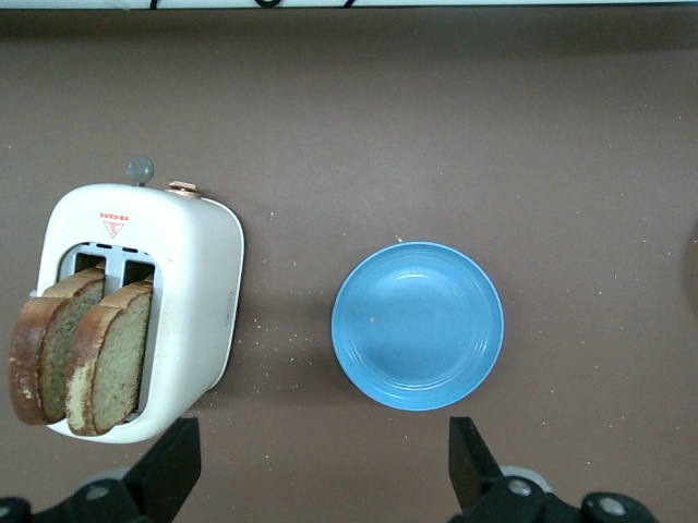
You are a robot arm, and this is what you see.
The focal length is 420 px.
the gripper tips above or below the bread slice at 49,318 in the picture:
below
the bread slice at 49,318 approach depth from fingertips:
0.124 m
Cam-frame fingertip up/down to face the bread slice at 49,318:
up
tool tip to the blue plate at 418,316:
0.352 m
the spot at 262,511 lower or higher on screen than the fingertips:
lower
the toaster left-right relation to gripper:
left
